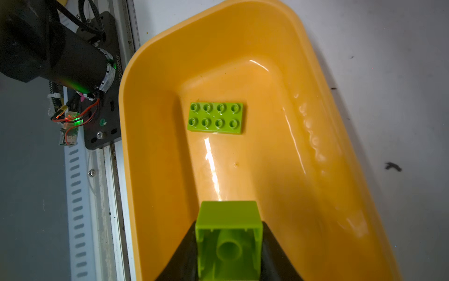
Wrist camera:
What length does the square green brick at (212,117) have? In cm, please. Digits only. 6.3
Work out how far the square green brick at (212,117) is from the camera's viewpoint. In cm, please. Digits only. 17.7
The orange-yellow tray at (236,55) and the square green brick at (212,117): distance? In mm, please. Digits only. 70
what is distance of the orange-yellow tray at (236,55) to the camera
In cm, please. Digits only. 17.7
